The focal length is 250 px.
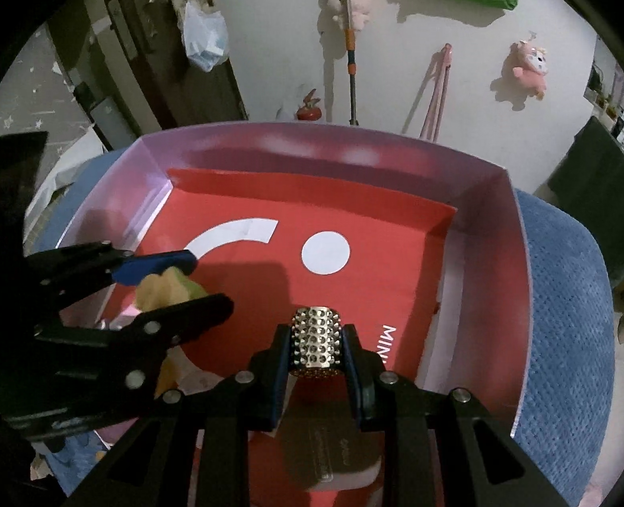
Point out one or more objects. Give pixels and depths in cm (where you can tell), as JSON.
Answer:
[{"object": "blue cushion", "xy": [565, 332]}, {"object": "silver studded block", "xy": [316, 338], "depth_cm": 10.4}, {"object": "pale yellow toy", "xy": [166, 288], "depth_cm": 11.2}, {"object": "box", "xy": [509, 272], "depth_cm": 8.4}]

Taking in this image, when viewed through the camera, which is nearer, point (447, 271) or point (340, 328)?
point (340, 328)

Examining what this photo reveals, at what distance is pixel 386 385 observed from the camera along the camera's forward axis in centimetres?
7.1

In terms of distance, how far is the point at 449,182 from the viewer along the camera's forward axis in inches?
5.03

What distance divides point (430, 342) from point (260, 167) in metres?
0.168

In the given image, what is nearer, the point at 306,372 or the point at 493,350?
the point at 493,350

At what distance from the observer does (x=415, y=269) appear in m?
0.145

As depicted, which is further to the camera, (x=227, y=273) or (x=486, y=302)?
(x=227, y=273)

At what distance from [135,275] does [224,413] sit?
0.367 feet

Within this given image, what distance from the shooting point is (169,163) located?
0.213m

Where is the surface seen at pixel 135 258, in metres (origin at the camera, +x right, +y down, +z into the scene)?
(-0.109, 0.001, 0.122)

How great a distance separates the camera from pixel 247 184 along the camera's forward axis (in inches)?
7.30

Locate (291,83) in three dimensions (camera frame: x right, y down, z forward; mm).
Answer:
(-110, -897, 1056)

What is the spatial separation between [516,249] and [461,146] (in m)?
1.240

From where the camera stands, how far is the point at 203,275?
0.170 metres

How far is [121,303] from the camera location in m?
0.168

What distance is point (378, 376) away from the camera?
7.7cm

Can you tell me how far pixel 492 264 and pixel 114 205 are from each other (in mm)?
311
